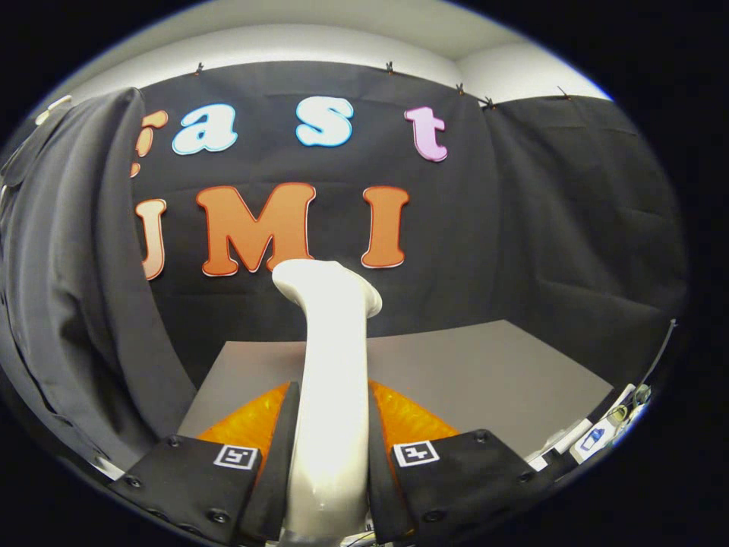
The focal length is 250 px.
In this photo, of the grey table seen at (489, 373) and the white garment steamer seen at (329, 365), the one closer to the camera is the white garment steamer.
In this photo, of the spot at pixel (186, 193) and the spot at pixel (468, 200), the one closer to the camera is the spot at pixel (186, 193).
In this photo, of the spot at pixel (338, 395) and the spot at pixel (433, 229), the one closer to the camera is the spot at pixel (338, 395).
